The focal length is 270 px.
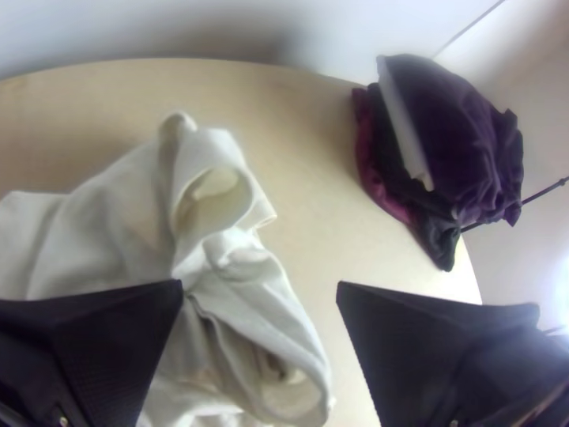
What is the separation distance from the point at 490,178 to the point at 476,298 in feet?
1.046

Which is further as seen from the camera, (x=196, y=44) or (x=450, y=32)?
(x=450, y=32)

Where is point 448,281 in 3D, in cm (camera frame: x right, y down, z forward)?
(26.1, 10.5, 36.5)

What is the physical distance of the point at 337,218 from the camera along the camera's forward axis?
274 millimetres

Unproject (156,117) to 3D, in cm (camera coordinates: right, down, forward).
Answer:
(-10.9, -8.4, 20.6)

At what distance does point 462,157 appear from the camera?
0.236m

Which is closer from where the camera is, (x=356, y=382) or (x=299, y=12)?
(x=356, y=382)

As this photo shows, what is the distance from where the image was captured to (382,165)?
1.027 ft

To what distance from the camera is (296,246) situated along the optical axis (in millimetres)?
233

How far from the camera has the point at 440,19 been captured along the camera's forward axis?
1.541 feet

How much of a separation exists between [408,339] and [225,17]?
0.442m

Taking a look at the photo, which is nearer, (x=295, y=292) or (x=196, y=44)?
(x=295, y=292)

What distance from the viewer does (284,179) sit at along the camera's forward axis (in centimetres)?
25.4

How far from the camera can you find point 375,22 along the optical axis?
45.1cm

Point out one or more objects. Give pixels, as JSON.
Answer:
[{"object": "open roll", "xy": [218, 198]}]

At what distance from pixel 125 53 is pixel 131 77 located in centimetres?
16.6

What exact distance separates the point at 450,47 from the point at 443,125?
640mm

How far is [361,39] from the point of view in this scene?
0.499m
